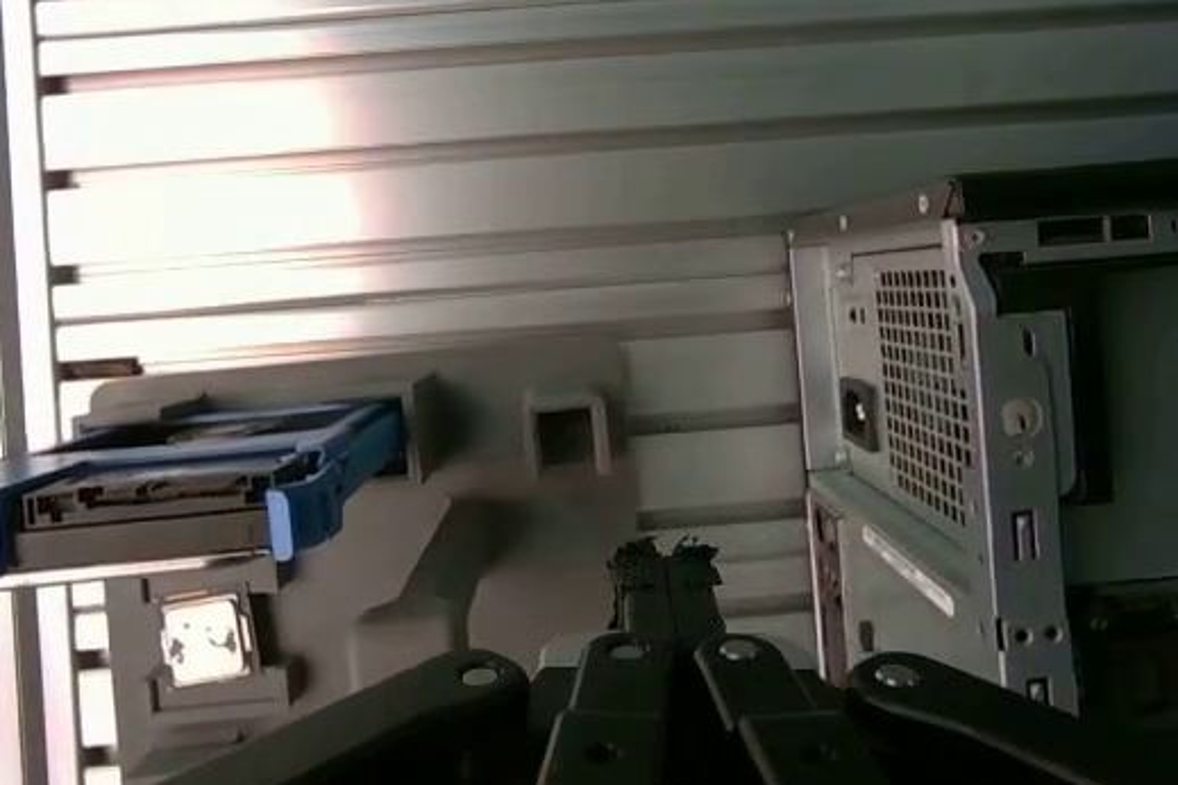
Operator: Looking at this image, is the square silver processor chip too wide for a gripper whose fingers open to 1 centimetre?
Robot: Yes
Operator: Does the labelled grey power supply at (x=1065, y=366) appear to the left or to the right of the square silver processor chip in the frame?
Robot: Right
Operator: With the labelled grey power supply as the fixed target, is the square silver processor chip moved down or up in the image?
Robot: Up
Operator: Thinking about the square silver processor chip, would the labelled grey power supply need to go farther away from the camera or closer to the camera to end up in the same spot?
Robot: Farther
